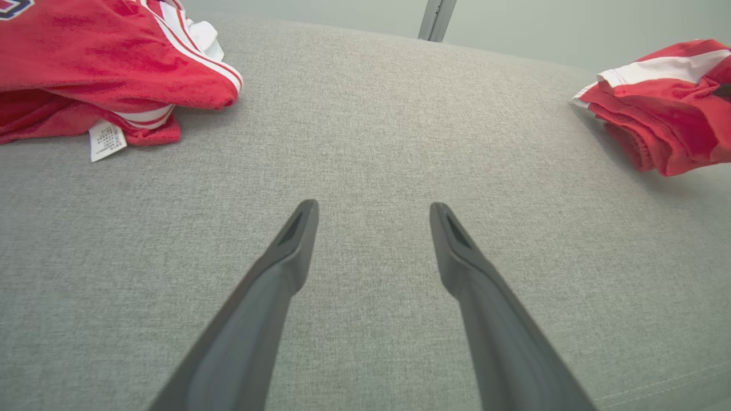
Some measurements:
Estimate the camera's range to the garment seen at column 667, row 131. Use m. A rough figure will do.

0.26 m

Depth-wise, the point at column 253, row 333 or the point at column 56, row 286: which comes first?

the point at column 253, row 333

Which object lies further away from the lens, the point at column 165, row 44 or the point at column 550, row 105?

the point at column 550, row 105

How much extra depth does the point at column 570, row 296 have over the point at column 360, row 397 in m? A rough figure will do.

0.05 m

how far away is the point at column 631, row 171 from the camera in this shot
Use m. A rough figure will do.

0.28 m

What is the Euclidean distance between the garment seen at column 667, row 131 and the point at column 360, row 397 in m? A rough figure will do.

0.36 m

